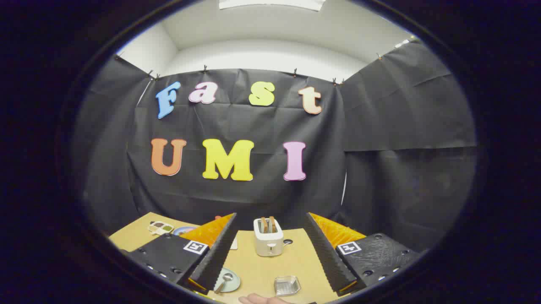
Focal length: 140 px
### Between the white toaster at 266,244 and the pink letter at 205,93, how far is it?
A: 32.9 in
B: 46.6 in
B

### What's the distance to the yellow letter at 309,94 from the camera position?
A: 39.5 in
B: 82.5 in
A

